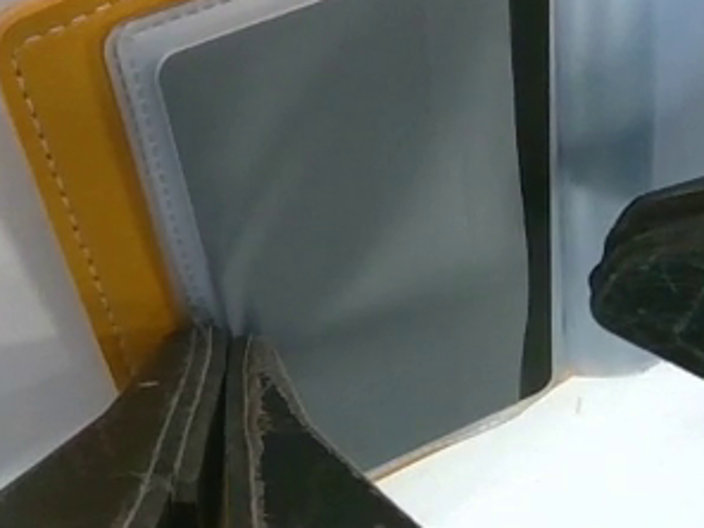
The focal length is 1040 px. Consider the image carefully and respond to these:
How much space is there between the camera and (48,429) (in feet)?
0.483

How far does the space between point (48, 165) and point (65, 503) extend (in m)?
0.056

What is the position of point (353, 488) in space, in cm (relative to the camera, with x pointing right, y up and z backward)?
(0.0, -1.9, -8.9)

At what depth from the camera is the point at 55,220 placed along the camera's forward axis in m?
0.130

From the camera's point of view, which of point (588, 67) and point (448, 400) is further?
point (448, 400)

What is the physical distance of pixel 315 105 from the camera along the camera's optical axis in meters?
0.138

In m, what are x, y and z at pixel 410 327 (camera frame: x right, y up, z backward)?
(0.009, -0.010, -0.164)

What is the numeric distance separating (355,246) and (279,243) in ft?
0.041

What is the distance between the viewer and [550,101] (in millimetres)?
159

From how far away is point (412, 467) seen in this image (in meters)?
0.191

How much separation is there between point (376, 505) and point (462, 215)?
7.9 centimetres

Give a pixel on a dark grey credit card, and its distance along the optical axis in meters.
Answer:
(355,193), 0.147 meters

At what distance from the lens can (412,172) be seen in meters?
0.150

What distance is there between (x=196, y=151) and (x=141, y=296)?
0.073ft

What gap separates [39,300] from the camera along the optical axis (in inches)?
5.40

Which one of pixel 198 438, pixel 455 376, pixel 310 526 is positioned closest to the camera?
pixel 310 526

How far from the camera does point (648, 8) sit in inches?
6.09

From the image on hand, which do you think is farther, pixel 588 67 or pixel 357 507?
pixel 588 67
